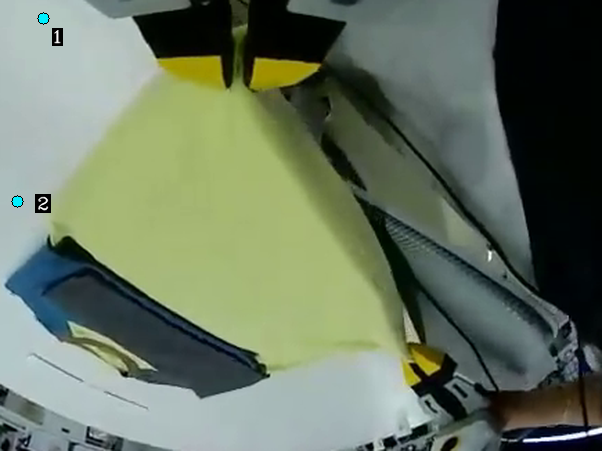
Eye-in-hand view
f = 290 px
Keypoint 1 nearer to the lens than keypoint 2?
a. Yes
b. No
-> a
